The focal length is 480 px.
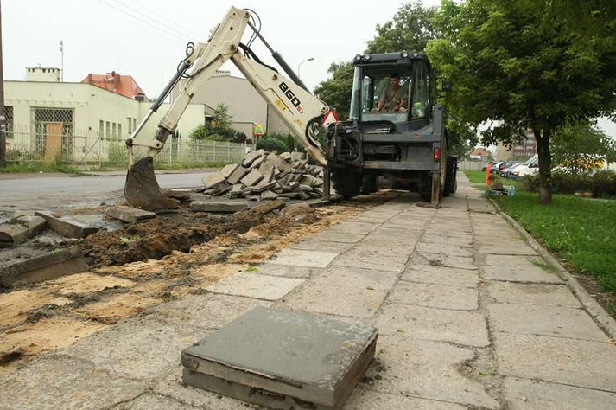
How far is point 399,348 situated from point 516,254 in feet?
11.4

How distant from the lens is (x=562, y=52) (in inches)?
389

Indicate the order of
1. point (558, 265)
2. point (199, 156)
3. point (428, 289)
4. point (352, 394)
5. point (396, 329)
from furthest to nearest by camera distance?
point (199, 156) > point (558, 265) > point (428, 289) > point (396, 329) > point (352, 394)

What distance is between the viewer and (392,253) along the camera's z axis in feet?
18.0

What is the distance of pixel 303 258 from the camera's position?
16.4 feet

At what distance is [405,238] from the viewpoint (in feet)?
21.4

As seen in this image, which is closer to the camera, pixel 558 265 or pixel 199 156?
pixel 558 265

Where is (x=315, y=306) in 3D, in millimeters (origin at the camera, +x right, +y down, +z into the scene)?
(55, 730, 3474)

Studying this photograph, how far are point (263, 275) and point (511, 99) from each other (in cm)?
819

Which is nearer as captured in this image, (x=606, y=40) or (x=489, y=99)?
(x=606, y=40)

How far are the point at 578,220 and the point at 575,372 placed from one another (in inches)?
274

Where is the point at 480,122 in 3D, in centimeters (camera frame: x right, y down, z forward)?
(425, -204, 1197)

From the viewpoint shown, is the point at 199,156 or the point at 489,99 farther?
the point at 199,156

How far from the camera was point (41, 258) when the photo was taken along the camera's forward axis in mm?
3922

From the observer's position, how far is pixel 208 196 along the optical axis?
11.0 metres

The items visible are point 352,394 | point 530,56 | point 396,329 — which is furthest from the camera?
point 530,56

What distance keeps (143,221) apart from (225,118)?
41428 millimetres

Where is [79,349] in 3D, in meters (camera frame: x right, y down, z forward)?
(-1.22, 0.77, 2.54)

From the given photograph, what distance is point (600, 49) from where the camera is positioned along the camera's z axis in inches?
294

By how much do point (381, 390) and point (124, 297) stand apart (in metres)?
2.05

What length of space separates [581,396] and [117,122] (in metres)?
34.3

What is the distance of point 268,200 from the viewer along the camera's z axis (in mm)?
10714

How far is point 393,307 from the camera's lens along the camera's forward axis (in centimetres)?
353
